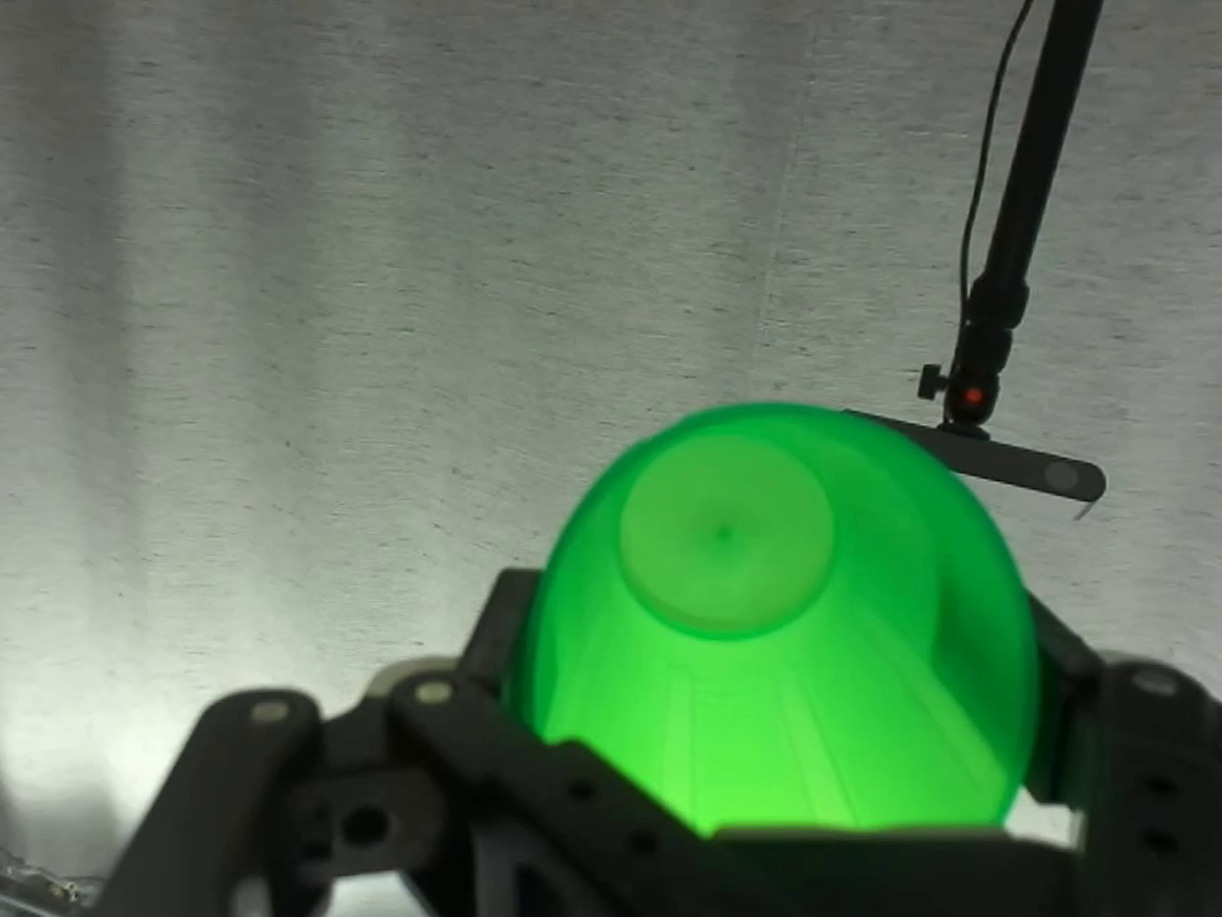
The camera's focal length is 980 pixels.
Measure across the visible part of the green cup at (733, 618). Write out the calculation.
Physical span ≈ 7.1 cm
Edge pixels: (529, 623), (1030, 611)
Span in the image = √((1030 − 529)² + (623 − 611)²) = 501 px
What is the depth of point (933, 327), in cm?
89.1
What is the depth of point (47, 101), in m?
1.045
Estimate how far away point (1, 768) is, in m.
1.314
